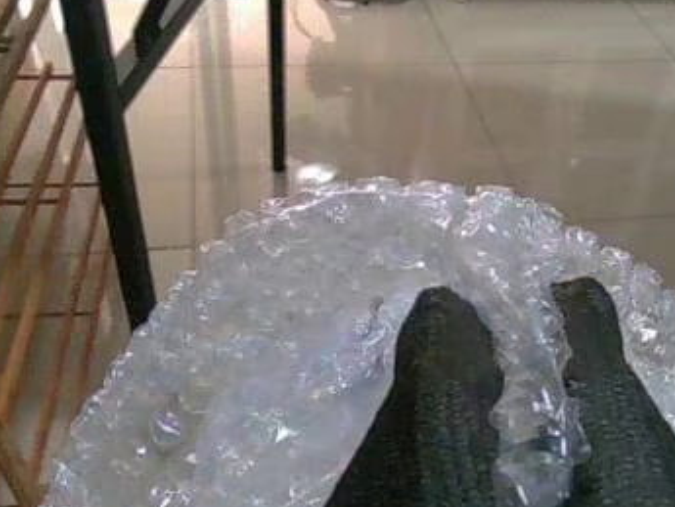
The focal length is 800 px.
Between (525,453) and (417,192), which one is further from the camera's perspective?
(417,192)

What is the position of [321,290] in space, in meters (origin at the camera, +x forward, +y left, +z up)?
(0.123, 0.002, -0.006)

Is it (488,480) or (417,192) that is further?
(417,192)

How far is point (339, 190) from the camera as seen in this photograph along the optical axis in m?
0.139

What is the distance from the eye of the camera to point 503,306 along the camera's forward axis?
9.1 centimetres

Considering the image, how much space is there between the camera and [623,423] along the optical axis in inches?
2.61

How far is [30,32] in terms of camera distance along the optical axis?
763mm

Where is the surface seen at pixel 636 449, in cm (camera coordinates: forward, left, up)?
(6.3, -2.5, -1.6)

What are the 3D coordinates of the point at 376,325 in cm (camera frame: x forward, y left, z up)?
(11.1, -0.6, -1.0)

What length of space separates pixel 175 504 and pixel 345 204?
54 millimetres

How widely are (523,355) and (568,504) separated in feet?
0.066

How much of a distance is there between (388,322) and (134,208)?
64.9cm

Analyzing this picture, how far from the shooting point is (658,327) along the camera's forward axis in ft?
0.393

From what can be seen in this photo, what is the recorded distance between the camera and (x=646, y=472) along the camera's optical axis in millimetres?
61

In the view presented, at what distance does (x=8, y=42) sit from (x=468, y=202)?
0.733m

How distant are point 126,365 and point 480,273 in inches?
2.78

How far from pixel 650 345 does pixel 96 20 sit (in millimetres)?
563

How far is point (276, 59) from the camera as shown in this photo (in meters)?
1.218

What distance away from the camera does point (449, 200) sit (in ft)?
0.407

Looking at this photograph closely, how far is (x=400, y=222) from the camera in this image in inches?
4.81
